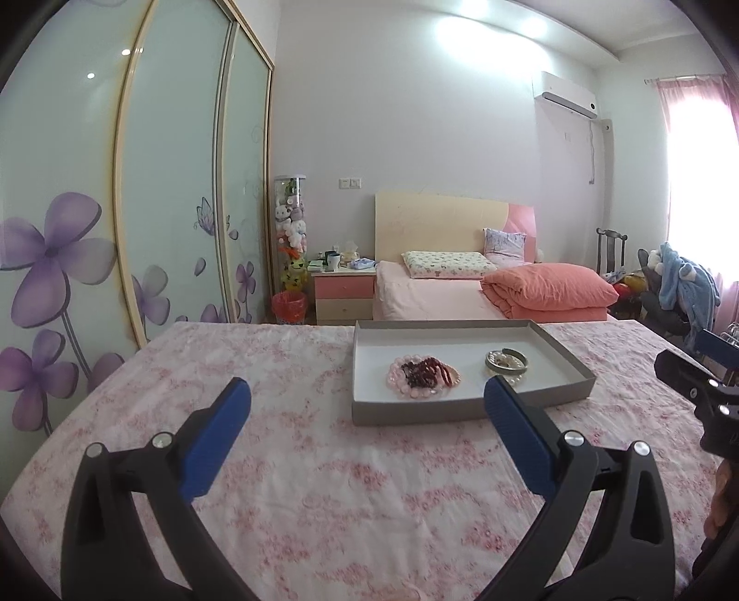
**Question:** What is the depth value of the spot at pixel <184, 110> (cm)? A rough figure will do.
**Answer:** 86 cm

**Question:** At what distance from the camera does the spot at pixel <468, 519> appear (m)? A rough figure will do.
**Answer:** 0.17 m

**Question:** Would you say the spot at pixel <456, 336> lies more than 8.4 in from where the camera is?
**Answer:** yes

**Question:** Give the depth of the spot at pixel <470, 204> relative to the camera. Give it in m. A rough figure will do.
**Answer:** 2.20 m

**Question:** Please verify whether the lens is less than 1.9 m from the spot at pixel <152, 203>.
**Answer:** yes

